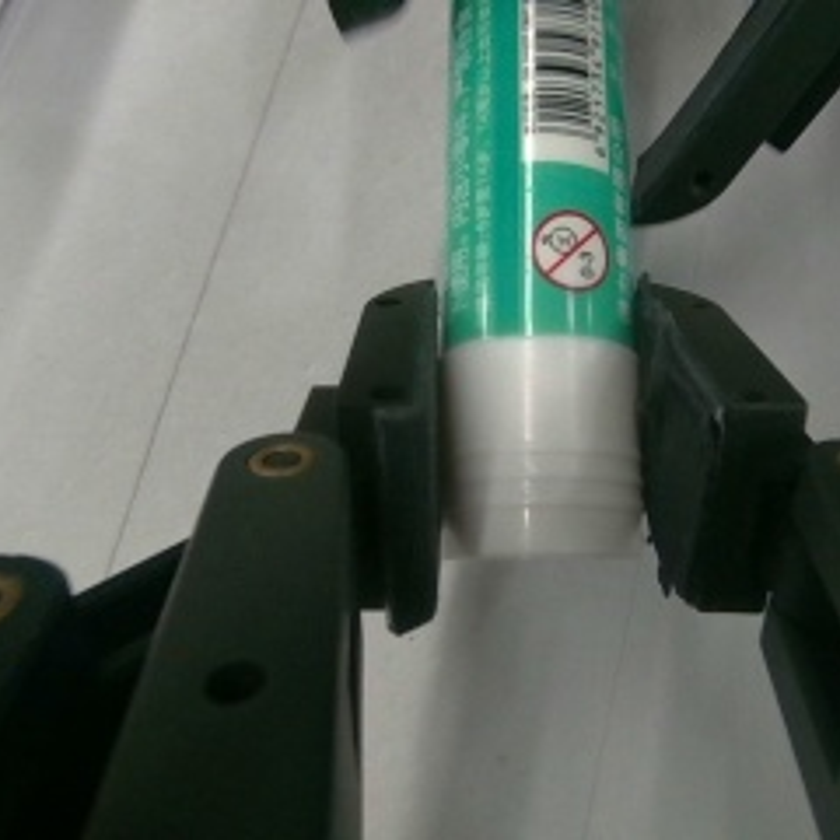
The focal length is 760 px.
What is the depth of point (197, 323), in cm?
14.6
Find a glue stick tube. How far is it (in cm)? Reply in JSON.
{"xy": [540, 358], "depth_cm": 8.1}
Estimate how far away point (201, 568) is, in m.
0.060
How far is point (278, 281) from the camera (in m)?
0.148
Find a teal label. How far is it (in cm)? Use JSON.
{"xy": [537, 155], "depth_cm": 8.5}
